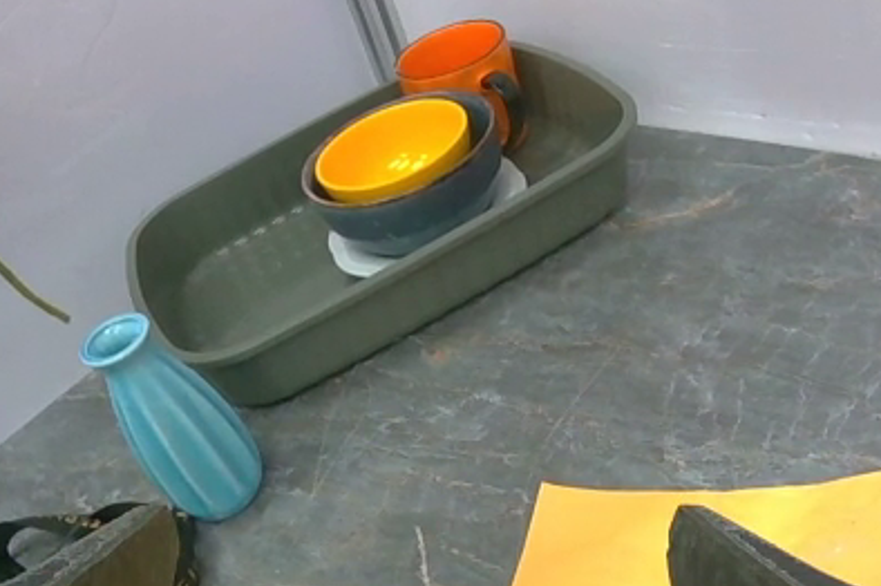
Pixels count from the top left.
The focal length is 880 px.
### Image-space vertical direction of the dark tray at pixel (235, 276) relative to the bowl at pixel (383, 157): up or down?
down

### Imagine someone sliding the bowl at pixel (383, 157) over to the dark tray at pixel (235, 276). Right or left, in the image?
left

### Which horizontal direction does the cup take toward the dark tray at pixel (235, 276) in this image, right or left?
left

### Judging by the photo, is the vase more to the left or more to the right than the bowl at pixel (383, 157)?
left

